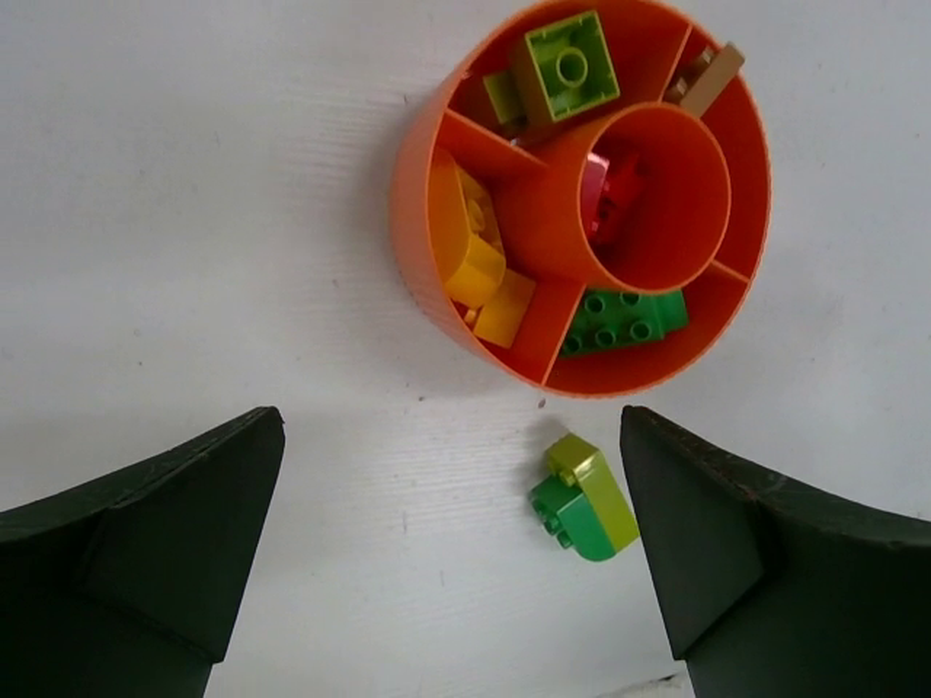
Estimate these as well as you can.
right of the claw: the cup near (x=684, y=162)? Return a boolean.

True

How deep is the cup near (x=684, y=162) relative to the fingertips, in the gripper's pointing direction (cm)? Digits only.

10.5

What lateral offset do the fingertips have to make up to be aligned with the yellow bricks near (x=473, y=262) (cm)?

right: 0.8

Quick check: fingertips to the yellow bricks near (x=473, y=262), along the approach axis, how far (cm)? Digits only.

8.0

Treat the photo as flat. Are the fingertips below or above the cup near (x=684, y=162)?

Below

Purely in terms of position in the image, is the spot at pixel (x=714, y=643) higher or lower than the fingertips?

Lower

